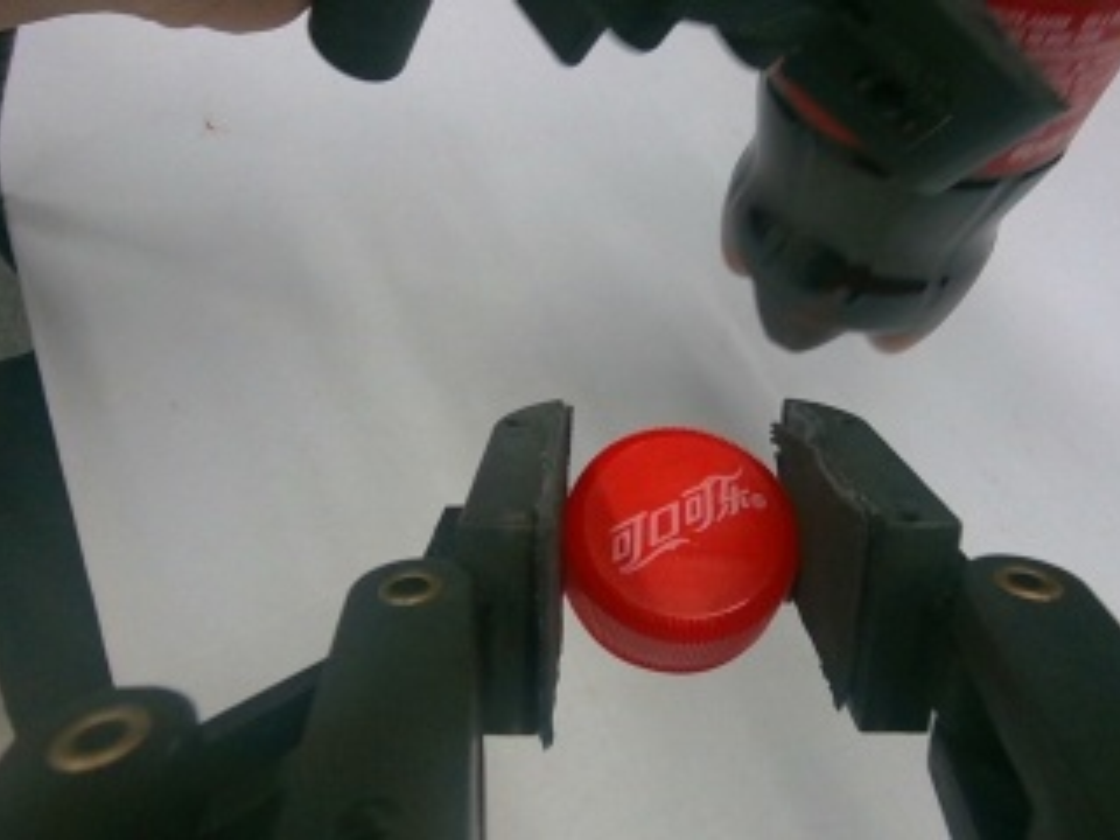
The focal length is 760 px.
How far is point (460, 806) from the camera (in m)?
0.050
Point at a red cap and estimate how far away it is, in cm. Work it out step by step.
Location: (673, 547)
Endpoints: (680, 428), (680, 670)
Apparent size = 670 - 428 = 242 px
Physical size ≈ 3.1 cm
Depth = focal length · physical size / apparent size = 760 · 3.1 / 242 = 9.7 cm
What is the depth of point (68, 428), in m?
0.249
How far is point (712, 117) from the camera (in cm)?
32.2
